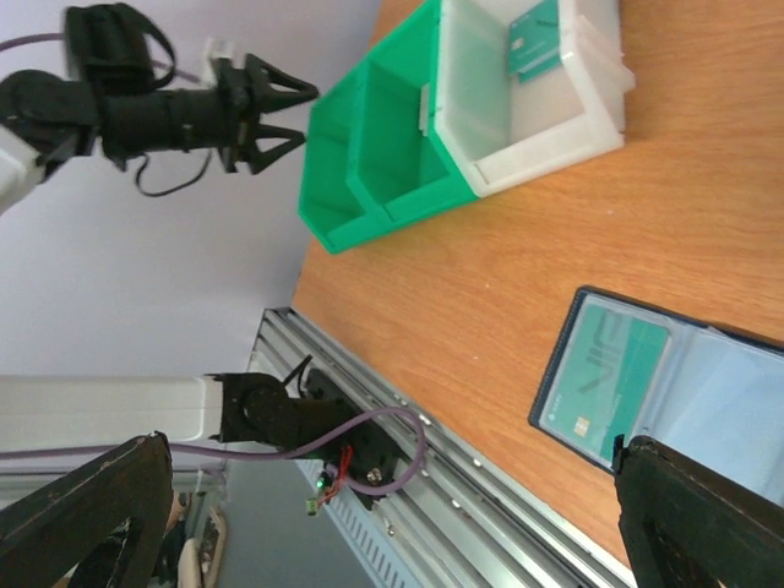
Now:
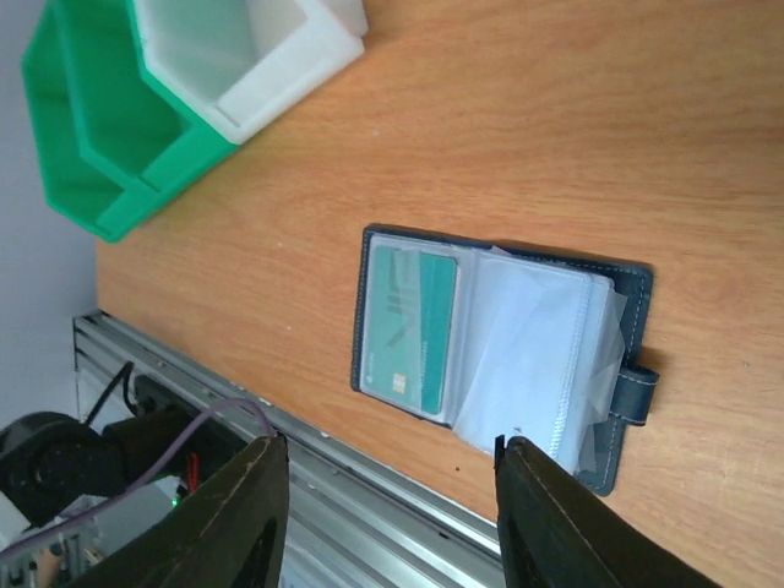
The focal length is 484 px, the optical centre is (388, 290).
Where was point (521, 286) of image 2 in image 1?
[735, 365]
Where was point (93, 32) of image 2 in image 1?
[381, 94]
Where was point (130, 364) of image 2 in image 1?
[309, 357]
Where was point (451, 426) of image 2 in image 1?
hidden
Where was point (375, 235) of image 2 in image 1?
[590, 295]
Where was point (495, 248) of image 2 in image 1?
[712, 328]
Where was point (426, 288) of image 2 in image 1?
[632, 349]
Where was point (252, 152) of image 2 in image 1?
[482, 207]
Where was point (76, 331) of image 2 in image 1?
[264, 320]
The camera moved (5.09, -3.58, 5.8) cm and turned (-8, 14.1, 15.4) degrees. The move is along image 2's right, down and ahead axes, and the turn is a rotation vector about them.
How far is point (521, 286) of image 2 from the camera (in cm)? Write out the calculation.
Same point in image 1: (735, 365)
Lens distortion: small
With the camera's turn undone = (735, 365) rotated by (8, -14.1, -15.4) degrees = (578, 224)
Disparity in y = 224 - 286 = -62 px
Pixels from centre = 224 - 290 = -66 px
Depth = (focal length × move down - pixels from centre × move ahead) / disparity = (484 × (-3.58) - (-66) × 5.8) / (-62) = (-1732.72 - (-382.8)) / (-62) = -1349.92 / (-62) = 21.8 cm
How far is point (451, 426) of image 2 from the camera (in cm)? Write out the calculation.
Same point in image 1: hidden, so can't triangulate
Depth by eye ≈ 25.6 cm
